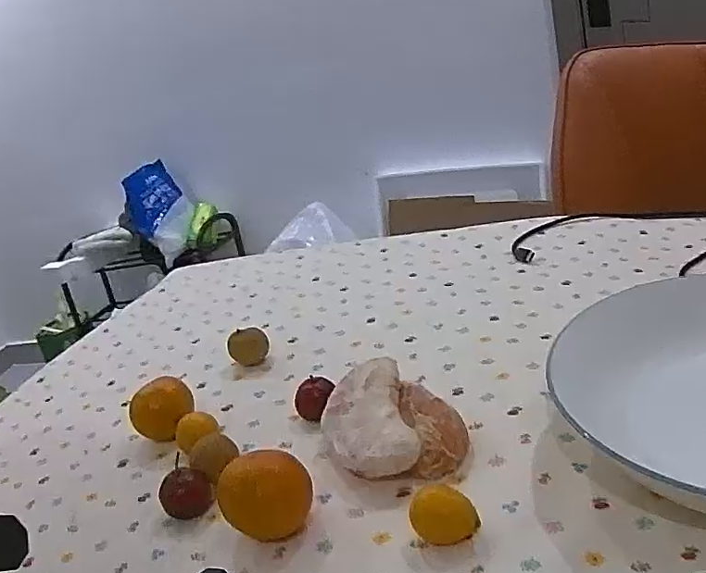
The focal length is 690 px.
The large orange @ (265, 494): less than 18 centimeters from camera?
[a] No [b] Yes
Answer: [a]
How far away does the small apple @ (313, 399) sit from the point where this was shot?
[a] 18 centimeters [b] 38 centimeters
Answer: [b]
Which is further into the scene, the small citrus @ (443, 515) or the peeled fruit @ (385, 420)?
[a] the peeled fruit [b] the small citrus
Answer: [a]
Can you see whether the point at (214, 554) or the point at (578, 86) is farther from the camera?
[a] the point at (214, 554) [b] the point at (578, 86)
Answer: [b]
